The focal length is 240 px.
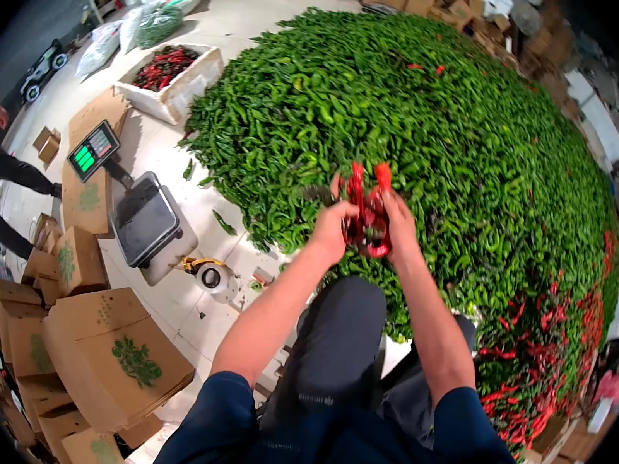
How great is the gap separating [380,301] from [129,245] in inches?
36.13

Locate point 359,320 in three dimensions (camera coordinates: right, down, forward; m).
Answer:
(0.084, 0.149, 0.373)

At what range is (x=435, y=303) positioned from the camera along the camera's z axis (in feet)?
1.141

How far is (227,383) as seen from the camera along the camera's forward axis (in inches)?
10.04

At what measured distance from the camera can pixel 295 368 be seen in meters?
0.383

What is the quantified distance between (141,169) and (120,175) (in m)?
0.115

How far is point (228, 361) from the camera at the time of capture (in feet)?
0.963

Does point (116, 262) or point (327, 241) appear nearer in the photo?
point (327, 241)

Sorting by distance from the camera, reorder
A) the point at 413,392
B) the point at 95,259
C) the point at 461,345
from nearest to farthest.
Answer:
the point at 461,345, the point at 413,392, the point at 95,259

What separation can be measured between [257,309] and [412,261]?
27.1 cm

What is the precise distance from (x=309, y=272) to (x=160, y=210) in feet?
2.350

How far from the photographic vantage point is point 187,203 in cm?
89.2

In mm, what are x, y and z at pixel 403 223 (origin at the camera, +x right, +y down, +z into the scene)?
(169, -16, 402)

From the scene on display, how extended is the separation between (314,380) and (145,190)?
2.994 ft

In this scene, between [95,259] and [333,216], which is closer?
[333,216]

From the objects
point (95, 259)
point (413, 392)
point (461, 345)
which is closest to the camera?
point (461, 345)

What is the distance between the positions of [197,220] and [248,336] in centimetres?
69.2

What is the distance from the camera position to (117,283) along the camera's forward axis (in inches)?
30.72

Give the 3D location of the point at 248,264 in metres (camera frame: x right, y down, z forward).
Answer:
(-0.220, 0.118, 0.835)

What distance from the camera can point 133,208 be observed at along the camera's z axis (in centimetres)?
78.0

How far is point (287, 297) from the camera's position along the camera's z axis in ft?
1.189

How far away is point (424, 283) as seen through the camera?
36.6 centimetres

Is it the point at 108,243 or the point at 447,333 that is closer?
the point at 447,333
